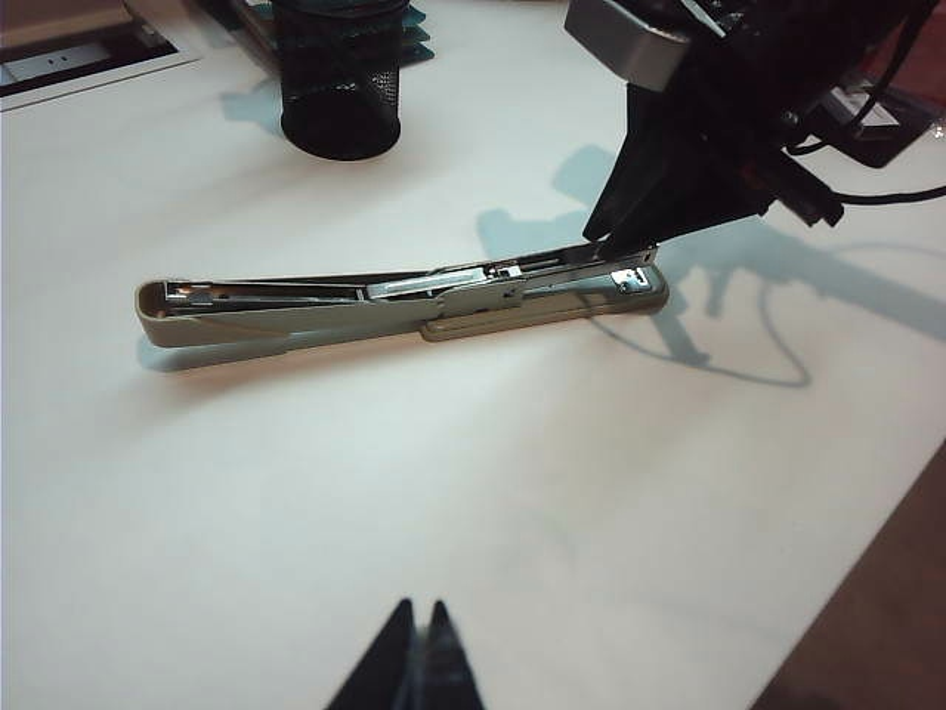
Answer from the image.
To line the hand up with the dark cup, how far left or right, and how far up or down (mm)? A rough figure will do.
left: 86 millimeters and up: 45 millimeters
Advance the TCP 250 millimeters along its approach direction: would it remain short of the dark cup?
yes
